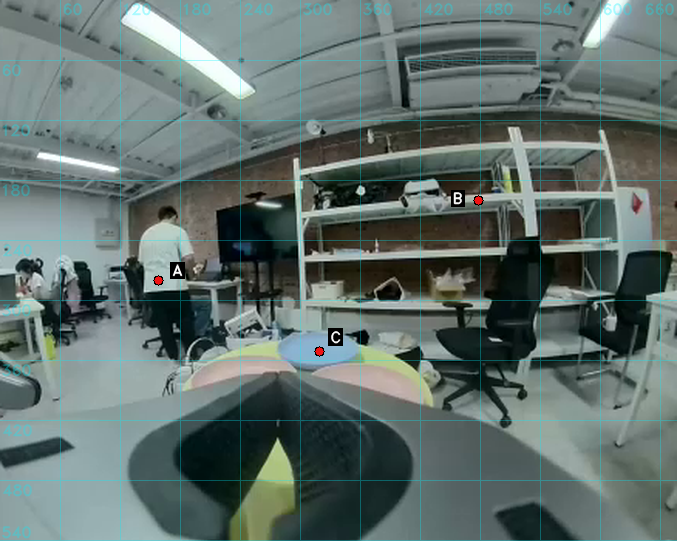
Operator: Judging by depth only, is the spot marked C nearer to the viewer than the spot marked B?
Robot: Yes.
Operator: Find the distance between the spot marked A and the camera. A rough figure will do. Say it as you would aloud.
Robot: One hundred sixty-nine centimetres.
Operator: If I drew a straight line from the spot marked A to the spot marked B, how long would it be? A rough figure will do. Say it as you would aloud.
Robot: Two hundred seventy-eight centimetres.
